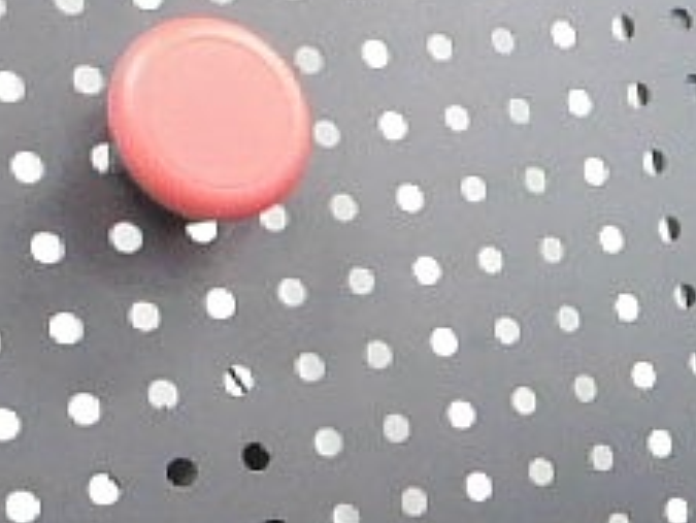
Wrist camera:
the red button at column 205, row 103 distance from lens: 285 mm.
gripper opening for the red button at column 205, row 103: 38 mm.
